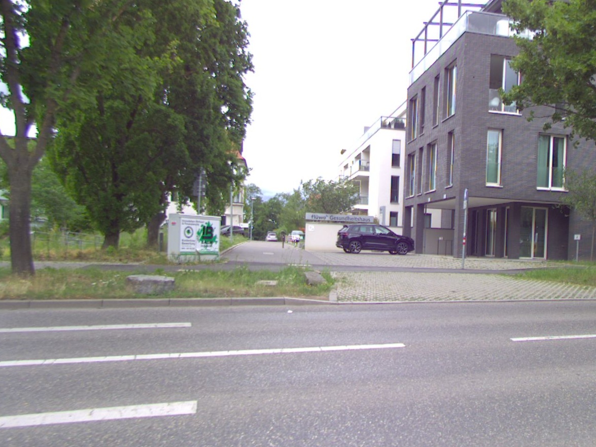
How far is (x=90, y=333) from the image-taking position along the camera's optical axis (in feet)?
21.9

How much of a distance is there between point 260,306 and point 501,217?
21.0 meters

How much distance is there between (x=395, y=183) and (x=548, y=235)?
19.5 m

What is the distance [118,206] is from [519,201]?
18764 mm

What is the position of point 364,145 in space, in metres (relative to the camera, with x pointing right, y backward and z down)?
(6.22, -46.23, -6.91)

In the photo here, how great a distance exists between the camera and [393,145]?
40.3 m

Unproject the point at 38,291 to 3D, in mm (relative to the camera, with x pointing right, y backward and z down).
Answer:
(-4288, -9019, 1115)

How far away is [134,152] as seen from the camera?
16552 mm

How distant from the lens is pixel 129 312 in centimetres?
811

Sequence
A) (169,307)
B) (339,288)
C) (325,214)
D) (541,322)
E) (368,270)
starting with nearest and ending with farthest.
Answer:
(541,322), (169,307), (339,288), (368,270), (325,214)

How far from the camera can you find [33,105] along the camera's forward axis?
11.4 m

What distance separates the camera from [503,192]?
23.2 metres

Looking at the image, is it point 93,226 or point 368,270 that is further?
point 93,226

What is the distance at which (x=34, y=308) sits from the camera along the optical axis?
8.32 m

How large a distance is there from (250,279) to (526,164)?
17862 mm

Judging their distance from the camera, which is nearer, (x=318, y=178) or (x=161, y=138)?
(x=161, y=138)

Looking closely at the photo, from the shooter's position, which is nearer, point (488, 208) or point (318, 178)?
point (488, 208)

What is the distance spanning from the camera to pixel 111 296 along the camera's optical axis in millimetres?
8759

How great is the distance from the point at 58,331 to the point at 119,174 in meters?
10.4

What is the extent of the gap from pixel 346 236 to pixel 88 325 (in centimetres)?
2017

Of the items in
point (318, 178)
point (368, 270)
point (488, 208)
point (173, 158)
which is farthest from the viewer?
point (318, 178)

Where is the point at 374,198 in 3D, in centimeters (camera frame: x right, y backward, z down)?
(637, -4150, -198)

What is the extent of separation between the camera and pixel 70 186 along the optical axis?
658 inches
